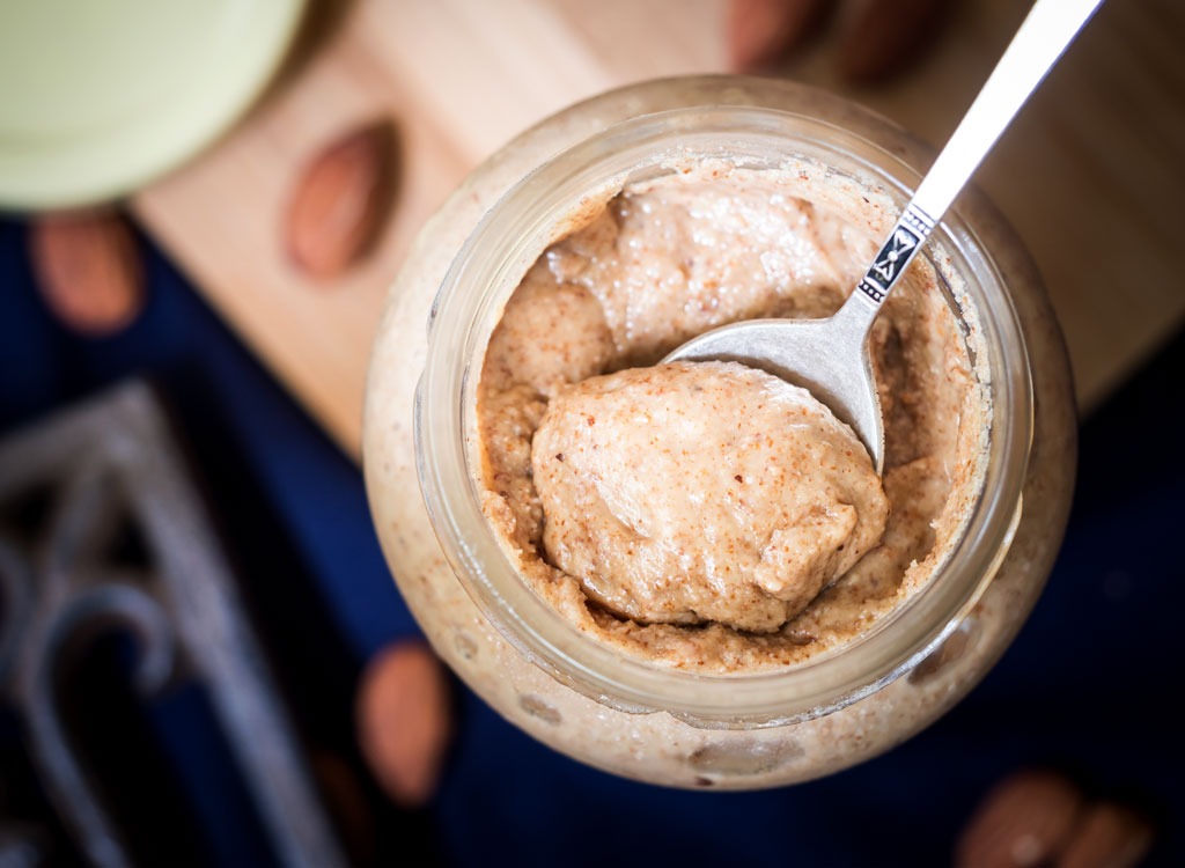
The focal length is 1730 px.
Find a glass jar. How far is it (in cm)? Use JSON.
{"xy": [618, 682], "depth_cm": 17.6}
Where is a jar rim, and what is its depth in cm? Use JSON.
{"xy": [456, 440], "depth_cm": 18.1}
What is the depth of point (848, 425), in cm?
19.2
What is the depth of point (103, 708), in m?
0.286
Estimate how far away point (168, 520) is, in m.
0.270
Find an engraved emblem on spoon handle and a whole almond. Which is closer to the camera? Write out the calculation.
Engraved emblem on spoon handle: pixel (896, 254), depth: about 18.1 cm
Whole almond: pixel (404, 721), depth: about 27.4 cm
Depths: 18.1 < 27.4
Closer: engraved emblem on spoon handle
